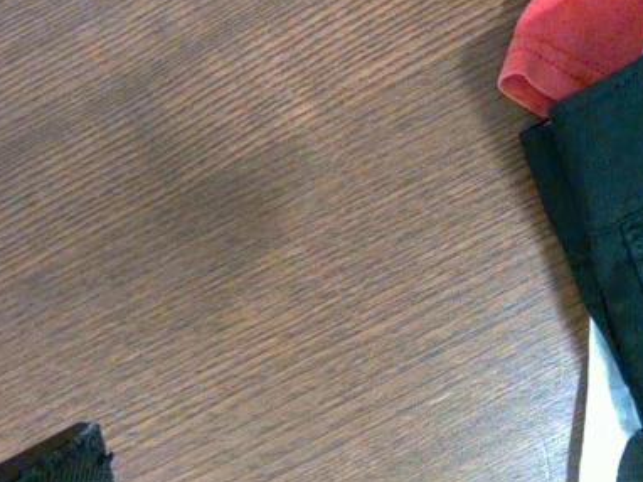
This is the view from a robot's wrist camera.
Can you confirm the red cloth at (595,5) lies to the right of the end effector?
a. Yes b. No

a. Yes

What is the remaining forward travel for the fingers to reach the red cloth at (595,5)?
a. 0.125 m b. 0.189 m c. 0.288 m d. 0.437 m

a. 0.125 m

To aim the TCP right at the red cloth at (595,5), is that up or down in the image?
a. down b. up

b. up

